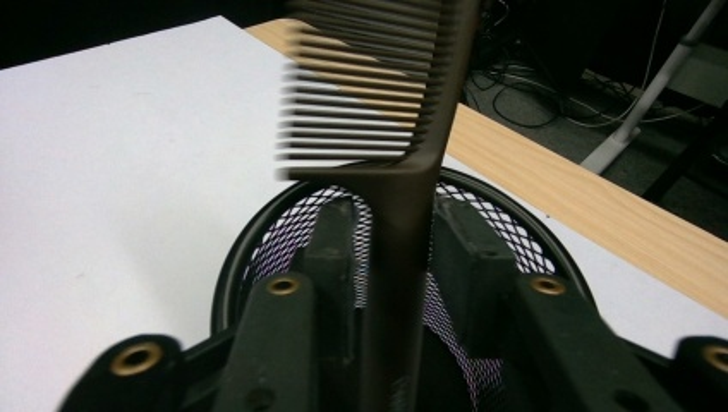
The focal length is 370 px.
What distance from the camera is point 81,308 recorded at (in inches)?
7.12

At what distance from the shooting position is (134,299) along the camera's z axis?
186mm

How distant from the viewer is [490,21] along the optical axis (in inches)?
62.66

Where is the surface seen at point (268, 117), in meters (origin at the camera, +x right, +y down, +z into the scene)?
(-0.075, -0.070, 0.296)

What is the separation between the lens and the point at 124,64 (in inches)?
13.16

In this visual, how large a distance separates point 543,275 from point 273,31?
0.441 meters

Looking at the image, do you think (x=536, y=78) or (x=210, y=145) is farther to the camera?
(x=536, y=78)

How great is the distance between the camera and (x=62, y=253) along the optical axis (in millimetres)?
201

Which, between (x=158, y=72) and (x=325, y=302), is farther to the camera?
(x=158, y=72)

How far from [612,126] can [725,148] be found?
0.813 meters

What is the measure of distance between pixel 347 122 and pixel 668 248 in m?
0.276

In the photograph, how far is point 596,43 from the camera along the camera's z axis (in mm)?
1213

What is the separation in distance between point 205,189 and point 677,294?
283 millimetres

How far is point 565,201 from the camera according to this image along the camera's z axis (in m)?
0.277

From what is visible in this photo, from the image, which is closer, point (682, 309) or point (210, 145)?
point (682, 309)

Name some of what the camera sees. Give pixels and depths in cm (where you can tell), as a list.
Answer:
- cup [258,249]
- black comb [404,172]: 8.4 cm
- wooden strip [550,198]: 27.8 cm

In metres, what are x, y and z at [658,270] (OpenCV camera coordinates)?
(0.192, 0.042, 0.241)

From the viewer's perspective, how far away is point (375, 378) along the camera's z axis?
0.095 m
